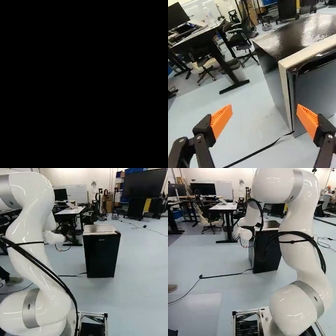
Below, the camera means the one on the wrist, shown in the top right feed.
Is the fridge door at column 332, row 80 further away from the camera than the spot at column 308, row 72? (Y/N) Y
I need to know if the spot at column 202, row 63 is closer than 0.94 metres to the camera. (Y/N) N
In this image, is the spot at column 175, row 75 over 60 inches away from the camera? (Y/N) Y
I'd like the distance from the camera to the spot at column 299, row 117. ~157 millimetres
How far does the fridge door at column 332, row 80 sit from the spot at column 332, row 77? ~22 millimetres
